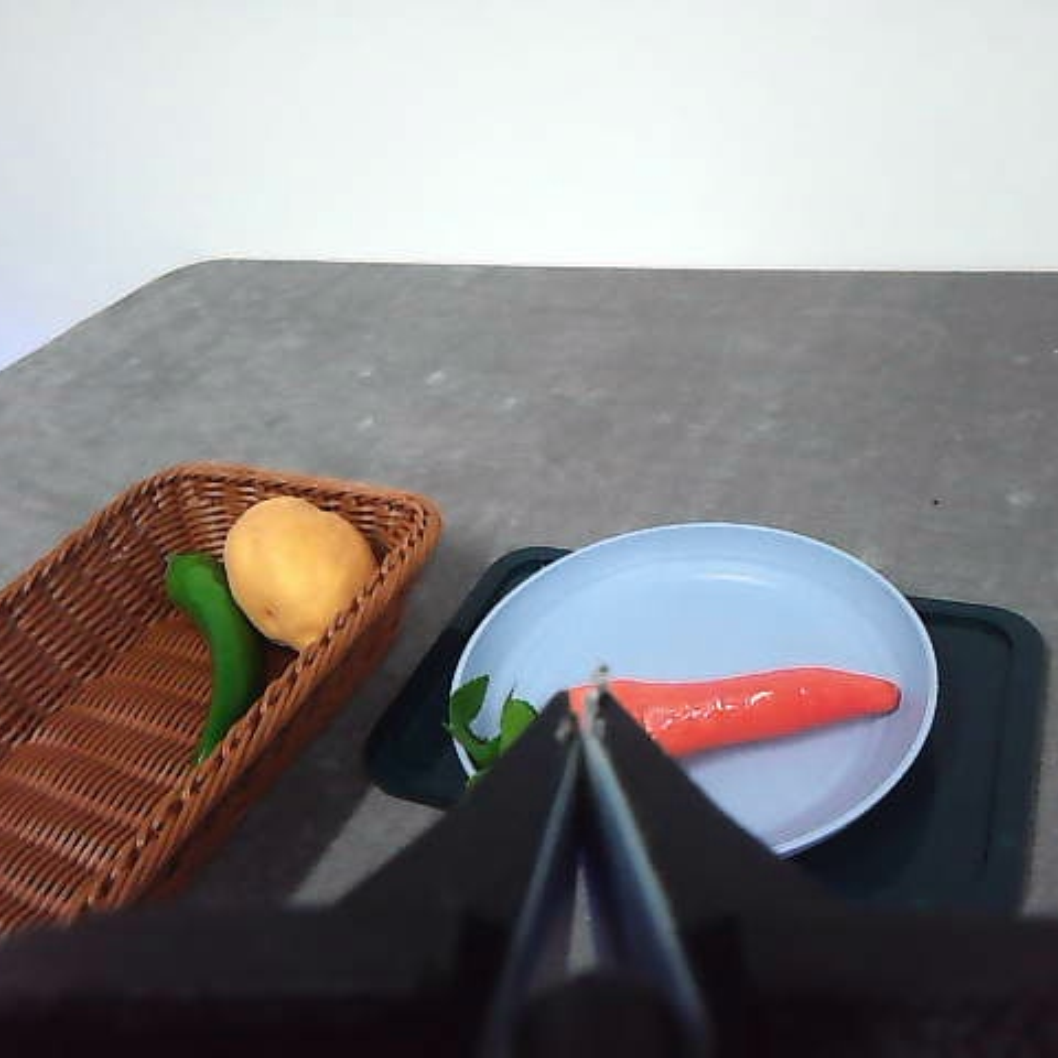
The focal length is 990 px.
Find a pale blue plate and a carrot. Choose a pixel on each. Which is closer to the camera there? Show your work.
Pale blue plate: pixel (741, 576), depth ~ 47.3 cm
Carrot: pixel (741, 706), depth ~ 38.8 cm
Compare the depths: 38.8 < 47.3
Answer: carrot
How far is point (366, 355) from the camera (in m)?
0.773
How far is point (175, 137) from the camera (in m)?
0.940
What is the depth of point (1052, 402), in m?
0.574
